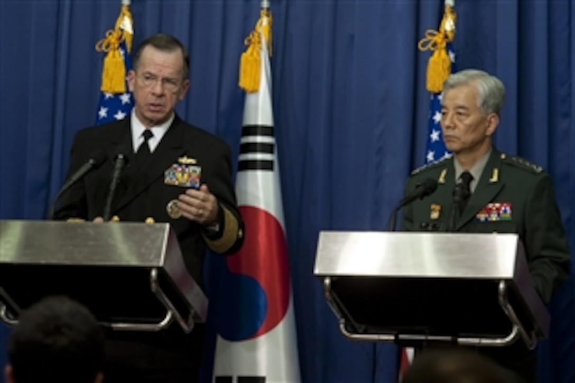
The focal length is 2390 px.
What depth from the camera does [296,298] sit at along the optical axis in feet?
37.0

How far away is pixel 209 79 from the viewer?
38.0 ft

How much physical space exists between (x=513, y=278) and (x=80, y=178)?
72.9 inches

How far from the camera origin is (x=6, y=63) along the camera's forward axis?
11891mm

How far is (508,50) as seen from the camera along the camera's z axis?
11000 mm

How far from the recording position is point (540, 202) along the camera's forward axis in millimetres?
8797

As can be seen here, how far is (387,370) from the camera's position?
10844mm

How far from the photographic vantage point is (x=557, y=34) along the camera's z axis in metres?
11.1

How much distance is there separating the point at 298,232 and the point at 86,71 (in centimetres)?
140

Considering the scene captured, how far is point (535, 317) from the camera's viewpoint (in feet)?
24.8

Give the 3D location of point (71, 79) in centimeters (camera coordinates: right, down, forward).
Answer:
(-107, -55, 1181)

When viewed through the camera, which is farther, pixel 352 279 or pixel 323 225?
pixel 323 225

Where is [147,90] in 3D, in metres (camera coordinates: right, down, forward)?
(-0.56, -0.40, 9.47)

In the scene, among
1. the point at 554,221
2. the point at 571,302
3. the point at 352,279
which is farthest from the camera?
the point at 571,302

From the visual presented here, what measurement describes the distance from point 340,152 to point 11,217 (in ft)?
5.51

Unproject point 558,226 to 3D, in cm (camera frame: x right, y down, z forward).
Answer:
(98, 13, 869)

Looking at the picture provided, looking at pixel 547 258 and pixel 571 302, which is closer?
pixel 547 258

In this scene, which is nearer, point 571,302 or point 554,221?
point 554,221

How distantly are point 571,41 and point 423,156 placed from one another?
2.82 feet

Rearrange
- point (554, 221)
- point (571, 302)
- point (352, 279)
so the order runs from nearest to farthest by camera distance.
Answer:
point (352, 279) < point (554, 221) < point (571, 302)

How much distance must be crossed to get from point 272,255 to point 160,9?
1.76 metres

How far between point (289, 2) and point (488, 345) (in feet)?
14.6

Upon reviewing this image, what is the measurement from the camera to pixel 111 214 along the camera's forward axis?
8.94 metres
